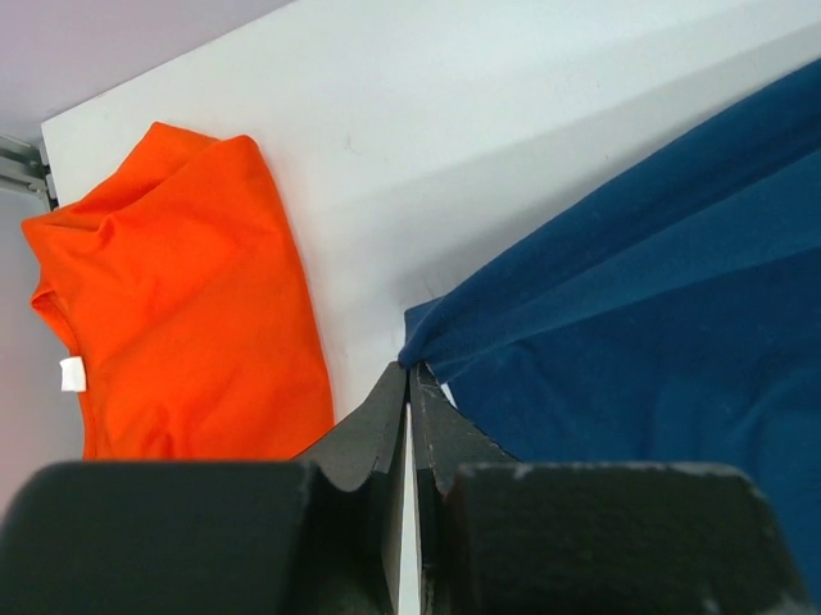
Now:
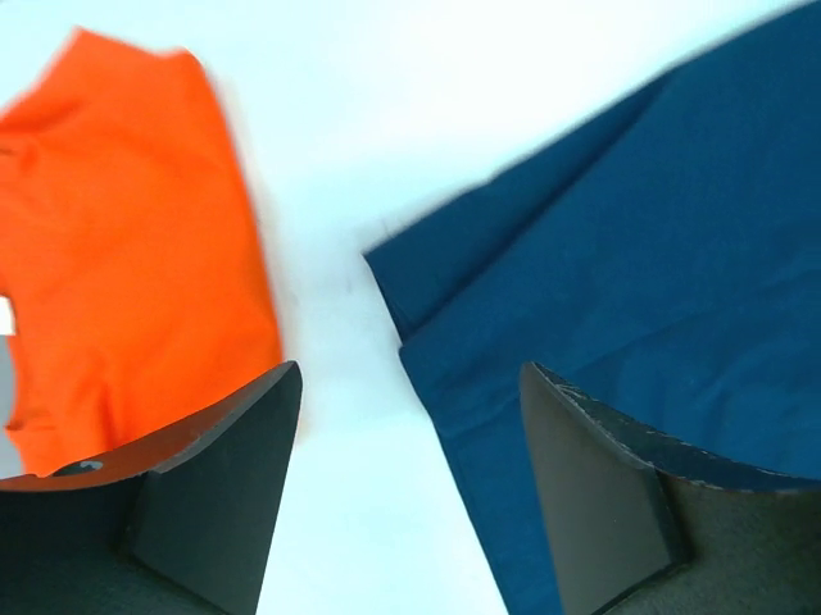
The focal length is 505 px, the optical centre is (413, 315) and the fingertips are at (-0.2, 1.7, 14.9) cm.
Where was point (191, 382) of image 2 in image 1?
[249, 430]
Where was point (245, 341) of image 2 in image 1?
[299, 390]
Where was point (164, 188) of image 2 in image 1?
[225, 254]
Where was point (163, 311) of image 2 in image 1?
[223, 365]
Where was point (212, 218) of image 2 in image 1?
[268, 278]
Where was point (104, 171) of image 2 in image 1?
[171, 241]
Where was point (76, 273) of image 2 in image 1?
[143, 332]
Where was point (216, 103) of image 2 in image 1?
[271, 178]
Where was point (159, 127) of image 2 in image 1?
[221, 201]
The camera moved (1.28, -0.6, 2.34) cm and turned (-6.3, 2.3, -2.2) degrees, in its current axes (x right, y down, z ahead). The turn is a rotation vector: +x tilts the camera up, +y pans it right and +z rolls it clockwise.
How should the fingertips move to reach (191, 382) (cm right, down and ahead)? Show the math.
Same point in image 1: (249, 430)
Lens distortion: small
Corrected for the turn = (249, 430) rotated by (6.3, -2.3, 2.2) degrees = (226, 367)
Disparity in x = 226 - 191 = 35 px
Pixels from centre = 226 - 413 = -187 px
Depth = (focal length * move right - pixels from centre * move ahead) / disparity = (505 * 1.28 - (-187) * 2.34) / 35 = (646.4 - (-437.58)) / 35 = 1083.98 / 35 = 31.0 cm
Right of the camera = (x - centre x) * depth / focal length = (191 - 413) * 31.0 / 505 = -13.6 cm
Down from the camera = (y - centre y) * depth / focal length = (382 - 315) * 31.0 / 505 = 4.1 cm
Offset = (right, down, depth) - fingertips = (-13.6, 4.1, 31.0) - (-0.2, 1.7, 14.9) = (-13.4, 2.4, 16.1) cm
Would closing now pinch that exact spot? no
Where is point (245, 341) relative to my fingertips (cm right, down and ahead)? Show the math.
Same point in image 1: (299, 390)
Lens distortion: small
Corrected for the turn = (299, 390) rotated by (6.3, -2.3, 2.2) degrees = (277, 330)
Disparity in x = 277 - 245 = 32 px
Pixels from centre = 277 - 413 = -136 px
Depth = (focal length * move right - pixels from centre * move ahead) / disparity = (505 * 1.28 - (-136) * 2.34) / 32 = (646.4 - (-318.24)) / 32 = 964.64 / 32 = 30.1 cm
Right of the camera = (x - centre x) * depth / focal length = (245 - 413) * 30.1 / 505 = -10.0 cm
Down from the camera = (y - centre y) * depth / focal length = (341 - 315) * 30.1 / 505 = 1.5 cm
Offset = (right, down, depth) - fingertips = (-10.0, 1.5, 30.1) - (-0.2, 1.7, 14.9) = (-9.8, -0.2, 15.2) cm
Would closing now pinch that exact spot? no
